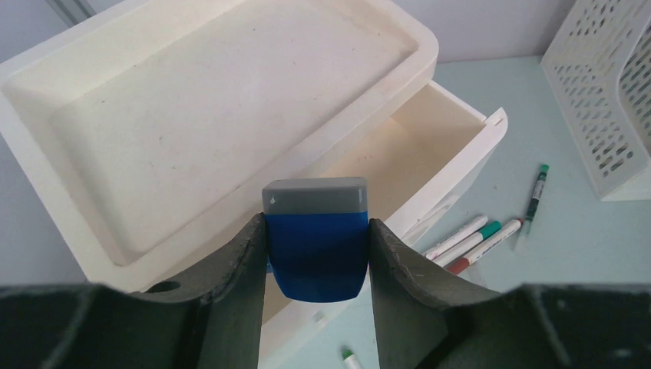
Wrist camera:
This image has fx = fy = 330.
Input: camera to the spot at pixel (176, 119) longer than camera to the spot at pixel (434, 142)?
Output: No.
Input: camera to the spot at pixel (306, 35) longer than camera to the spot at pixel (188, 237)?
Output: Yes.
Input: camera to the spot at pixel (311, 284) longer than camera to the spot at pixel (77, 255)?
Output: No.
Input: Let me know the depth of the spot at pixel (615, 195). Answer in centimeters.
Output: 41.4 centimeters.
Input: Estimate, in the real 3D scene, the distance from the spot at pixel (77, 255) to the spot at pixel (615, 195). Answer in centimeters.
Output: 55.4 centimeters.
